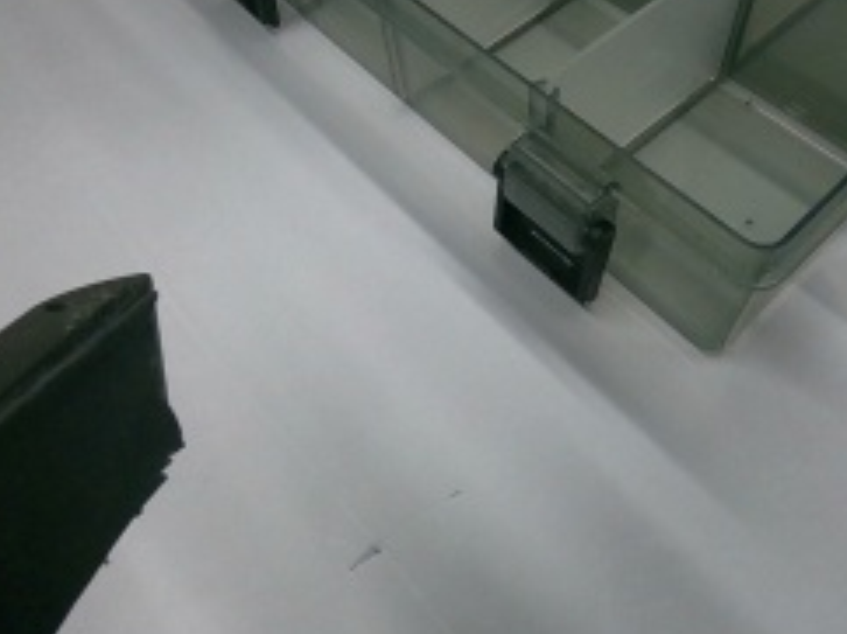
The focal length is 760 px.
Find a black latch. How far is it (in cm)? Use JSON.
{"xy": [554, 211], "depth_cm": 14.0}
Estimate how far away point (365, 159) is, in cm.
18.4
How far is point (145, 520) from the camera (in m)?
0.14
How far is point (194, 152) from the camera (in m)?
0.19
